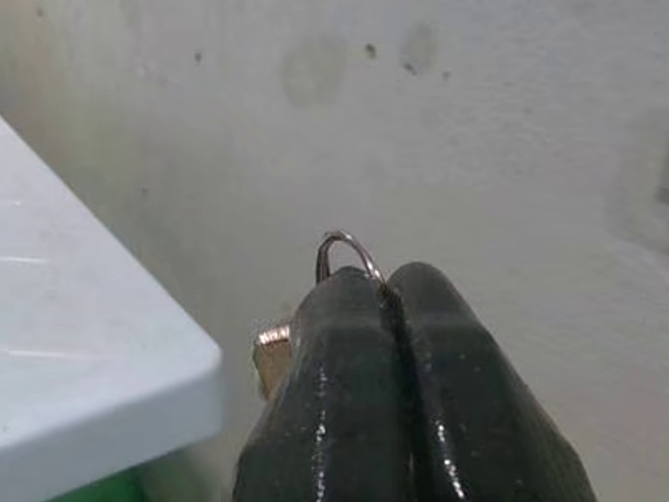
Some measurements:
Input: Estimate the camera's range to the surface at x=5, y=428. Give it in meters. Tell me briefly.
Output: The estimated depth of the surface at x=5, y=428 from the camera is 0.301 m.
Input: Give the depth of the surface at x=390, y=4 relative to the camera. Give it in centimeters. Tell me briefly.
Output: The surface at x=390, y=4 sits 35.8 cm from the camera.
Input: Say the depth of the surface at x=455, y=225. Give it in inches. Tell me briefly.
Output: From where the picture was taken, the surface at x=455, y=225 is about 13.9 in away.
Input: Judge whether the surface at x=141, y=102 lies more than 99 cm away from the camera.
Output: No
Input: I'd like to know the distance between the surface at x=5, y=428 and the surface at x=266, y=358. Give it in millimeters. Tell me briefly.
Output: Measured in 3D, the distance from the surface at x=5, y=428 to the surface at x=266, y=358 is 234 mm.
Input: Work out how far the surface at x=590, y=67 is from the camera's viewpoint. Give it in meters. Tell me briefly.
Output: From where the picture was taken, the surface at x=590, y=67 is about 0.267 m away.
